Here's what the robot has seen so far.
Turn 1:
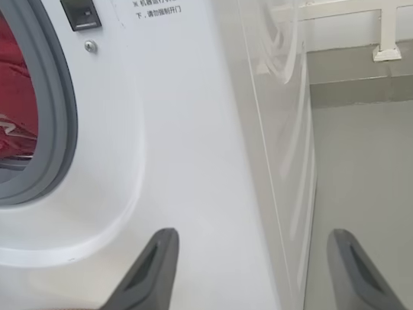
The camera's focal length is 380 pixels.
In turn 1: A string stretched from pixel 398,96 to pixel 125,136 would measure 73 centimeters.
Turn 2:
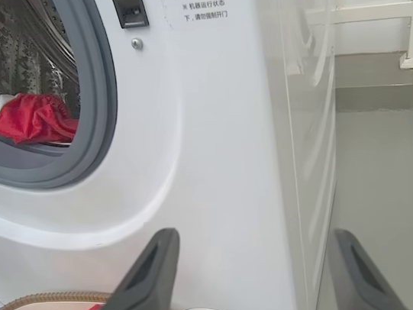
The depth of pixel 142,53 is 28 centimeters.
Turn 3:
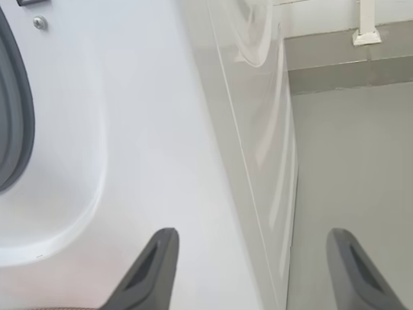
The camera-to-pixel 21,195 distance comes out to 36 centimeters.
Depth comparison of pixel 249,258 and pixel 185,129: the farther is pixel 249,258.
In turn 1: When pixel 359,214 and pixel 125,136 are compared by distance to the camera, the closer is pixel 125,136.
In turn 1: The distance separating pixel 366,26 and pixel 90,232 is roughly 81 centimeters.
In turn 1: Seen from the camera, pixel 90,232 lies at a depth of 38 centimeters.
